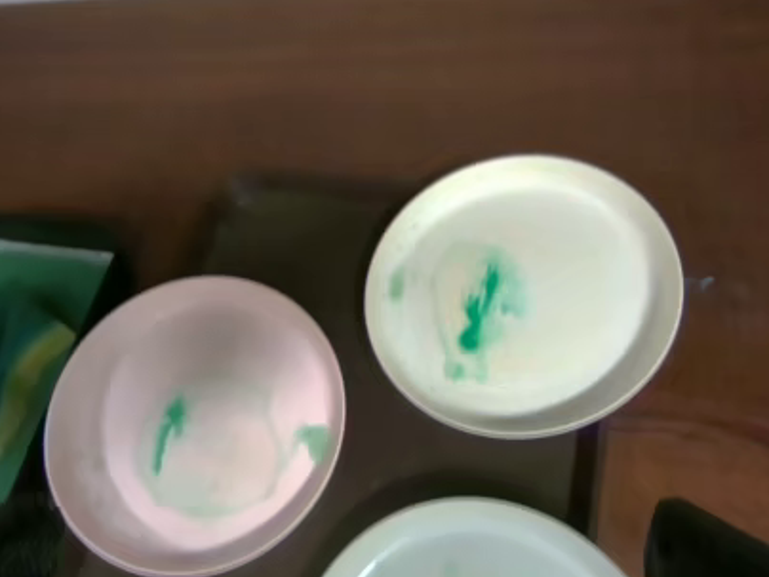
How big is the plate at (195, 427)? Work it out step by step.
Real size ≈ 18.9 cm
Edges: (81, 540), (307, 314)
Size in pixels = √((307 − 81)² + (540 − 314)²) = 320 px
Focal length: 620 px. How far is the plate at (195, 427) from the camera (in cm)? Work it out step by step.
Depth = focal length × real size / size in pixels = 620 × 18.9 / 320 = 36.6 cm
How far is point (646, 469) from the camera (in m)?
0.344
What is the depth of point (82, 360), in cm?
40.2
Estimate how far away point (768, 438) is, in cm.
34.1
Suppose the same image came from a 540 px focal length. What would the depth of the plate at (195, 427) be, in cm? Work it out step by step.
Depth = focal length × real size / size in pixels = 540 × 18.9 / 320 = 31.9 cm
